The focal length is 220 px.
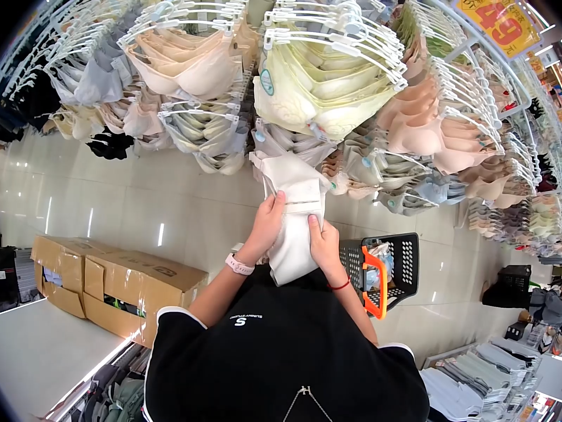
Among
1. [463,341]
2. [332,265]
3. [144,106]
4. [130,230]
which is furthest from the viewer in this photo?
[463,341]

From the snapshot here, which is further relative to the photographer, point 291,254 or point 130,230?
point 130,230

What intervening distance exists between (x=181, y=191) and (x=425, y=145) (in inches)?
56.48

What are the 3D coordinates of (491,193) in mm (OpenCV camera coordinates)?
(794, -85, 528)

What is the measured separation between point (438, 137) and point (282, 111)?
40.8 centimetres

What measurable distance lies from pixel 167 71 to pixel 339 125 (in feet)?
1.343

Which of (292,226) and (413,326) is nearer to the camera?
(292,226)

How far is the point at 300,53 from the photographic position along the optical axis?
394 mm

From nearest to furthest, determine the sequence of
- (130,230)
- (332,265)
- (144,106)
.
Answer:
(332,265), (144,106), (130,230)

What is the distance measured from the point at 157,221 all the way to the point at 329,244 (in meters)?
1.344

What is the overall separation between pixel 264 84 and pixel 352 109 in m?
0.179

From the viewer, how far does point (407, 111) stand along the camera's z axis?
47.5 centimetres

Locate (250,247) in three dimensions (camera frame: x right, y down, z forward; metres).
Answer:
(-0.055, 0.065, 0.383)

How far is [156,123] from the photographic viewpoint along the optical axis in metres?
0.779

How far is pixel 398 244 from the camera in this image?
1236mm

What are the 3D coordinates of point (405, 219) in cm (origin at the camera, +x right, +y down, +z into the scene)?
(111.5, 6.2, 172.9)

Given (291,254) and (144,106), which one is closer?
(291,254)

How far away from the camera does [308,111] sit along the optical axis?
393 millimetres

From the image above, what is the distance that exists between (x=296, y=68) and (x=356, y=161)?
52.1 centimetres

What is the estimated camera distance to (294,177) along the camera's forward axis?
1.482 feet

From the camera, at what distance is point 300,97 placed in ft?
1.181

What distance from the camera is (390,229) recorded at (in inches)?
64.97

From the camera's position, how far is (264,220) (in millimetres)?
390
